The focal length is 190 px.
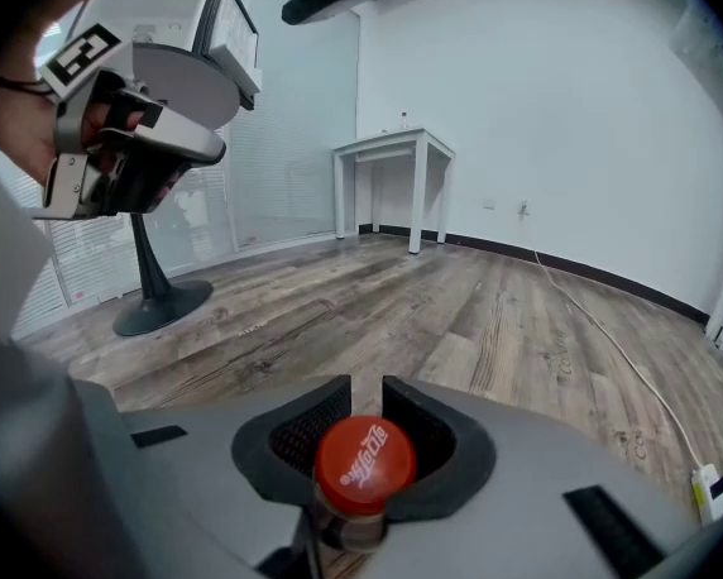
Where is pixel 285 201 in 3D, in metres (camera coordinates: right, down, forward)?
(-0.552, -0.625, 1.240)

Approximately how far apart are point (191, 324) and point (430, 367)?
0.649 meters

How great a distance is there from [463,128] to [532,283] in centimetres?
125.5

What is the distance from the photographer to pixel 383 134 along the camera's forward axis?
38.83 inches

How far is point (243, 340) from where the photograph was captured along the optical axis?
41.7 centimetres

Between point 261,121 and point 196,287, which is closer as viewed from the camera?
point 196,287

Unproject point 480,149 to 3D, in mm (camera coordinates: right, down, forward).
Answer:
(888, -1037, 1069)

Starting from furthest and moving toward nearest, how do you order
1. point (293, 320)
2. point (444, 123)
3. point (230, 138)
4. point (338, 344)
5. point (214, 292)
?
point (444, 123) → point (230, 138) → point (214, 292) → point (293, 320) → point (338, 344)

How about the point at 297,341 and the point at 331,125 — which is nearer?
the point at 297,341

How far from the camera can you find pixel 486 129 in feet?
3.200

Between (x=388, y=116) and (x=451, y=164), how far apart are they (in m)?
0.790

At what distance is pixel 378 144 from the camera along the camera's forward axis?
1061 millimetres

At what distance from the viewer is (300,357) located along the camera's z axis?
15.12 inches

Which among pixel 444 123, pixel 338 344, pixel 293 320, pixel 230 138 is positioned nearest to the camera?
pixel 338 344

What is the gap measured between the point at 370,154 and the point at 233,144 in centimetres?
91.0

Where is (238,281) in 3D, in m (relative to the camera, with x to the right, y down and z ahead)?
(-0.543, -0.032, 0.761)

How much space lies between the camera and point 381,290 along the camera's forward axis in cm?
69.3

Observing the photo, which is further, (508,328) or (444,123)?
(444,123)

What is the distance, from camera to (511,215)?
1.118 m

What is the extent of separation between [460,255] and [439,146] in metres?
0.750

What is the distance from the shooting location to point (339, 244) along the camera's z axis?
4.649 feet

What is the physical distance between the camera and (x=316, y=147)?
4.065ft

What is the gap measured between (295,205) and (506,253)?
64.90 inches
